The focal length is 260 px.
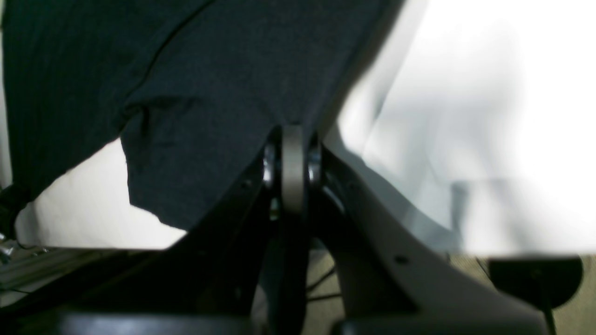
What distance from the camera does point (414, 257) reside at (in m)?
0.058

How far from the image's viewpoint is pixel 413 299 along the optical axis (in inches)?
1.88

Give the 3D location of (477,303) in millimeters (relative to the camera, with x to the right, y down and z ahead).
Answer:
(33, 25, 47)

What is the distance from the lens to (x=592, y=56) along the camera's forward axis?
0.113 meters

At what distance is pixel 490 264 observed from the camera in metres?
0.696

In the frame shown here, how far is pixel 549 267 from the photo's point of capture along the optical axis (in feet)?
2.041

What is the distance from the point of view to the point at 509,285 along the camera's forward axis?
0.675 m

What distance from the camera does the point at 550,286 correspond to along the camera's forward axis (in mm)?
624

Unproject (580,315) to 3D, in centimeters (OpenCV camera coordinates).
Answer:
(71.8, 37.5, 62.9)

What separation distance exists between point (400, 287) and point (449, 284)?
0.010 metres

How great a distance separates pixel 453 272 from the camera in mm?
54

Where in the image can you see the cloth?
(209, 83)
